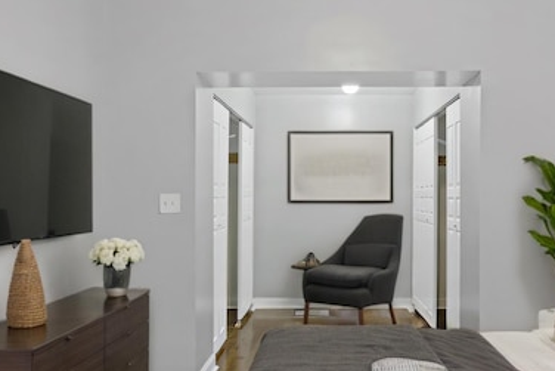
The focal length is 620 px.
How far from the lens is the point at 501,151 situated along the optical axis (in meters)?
3.93

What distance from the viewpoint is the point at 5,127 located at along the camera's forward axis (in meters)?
2.80

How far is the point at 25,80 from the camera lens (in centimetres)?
298

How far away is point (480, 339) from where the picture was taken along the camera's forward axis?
304cm

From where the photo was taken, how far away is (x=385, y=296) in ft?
19.3

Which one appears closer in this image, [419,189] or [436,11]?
[436,11]

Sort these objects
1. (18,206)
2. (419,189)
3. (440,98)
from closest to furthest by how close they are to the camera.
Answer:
(18,206)
(440,98)
(419,189)

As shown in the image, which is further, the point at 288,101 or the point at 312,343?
the point at 288,101

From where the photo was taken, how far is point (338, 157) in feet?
22.9

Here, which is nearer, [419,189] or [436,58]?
[436,58]

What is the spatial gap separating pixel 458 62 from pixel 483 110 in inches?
13.8

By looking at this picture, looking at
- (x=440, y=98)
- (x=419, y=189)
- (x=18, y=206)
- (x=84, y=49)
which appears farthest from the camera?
(x=419, y=189)

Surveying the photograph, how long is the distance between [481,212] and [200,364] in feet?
7.02

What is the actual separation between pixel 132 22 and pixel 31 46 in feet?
3.51

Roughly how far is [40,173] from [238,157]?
10.6 feet

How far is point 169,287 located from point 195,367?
553 millimetres

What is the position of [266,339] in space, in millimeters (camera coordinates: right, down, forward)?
(-53, 782, 3154)

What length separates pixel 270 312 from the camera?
683cm

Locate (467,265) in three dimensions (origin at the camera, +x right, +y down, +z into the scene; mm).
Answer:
(1356, 570, 4300)

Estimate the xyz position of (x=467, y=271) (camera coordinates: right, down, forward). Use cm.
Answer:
(136, 61, 431)

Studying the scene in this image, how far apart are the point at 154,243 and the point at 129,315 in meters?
0.78

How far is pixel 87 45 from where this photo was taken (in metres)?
3.88

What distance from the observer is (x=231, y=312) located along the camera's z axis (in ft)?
21.3
